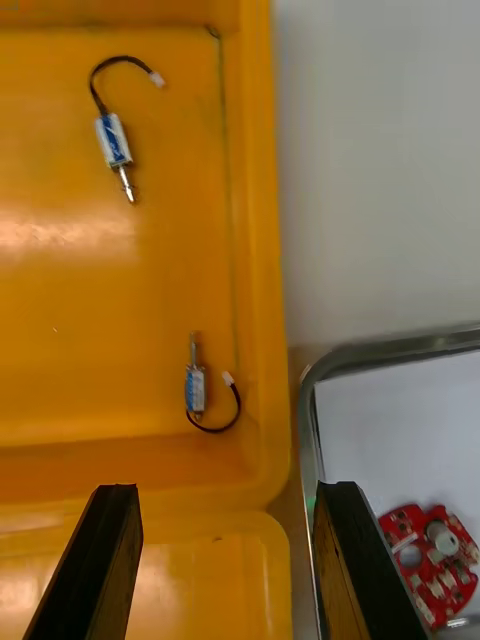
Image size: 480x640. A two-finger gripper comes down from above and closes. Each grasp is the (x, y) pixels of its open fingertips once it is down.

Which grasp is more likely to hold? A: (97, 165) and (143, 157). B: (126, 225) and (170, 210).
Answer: A

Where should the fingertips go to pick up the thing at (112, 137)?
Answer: [[94, 171], [149, 154]]

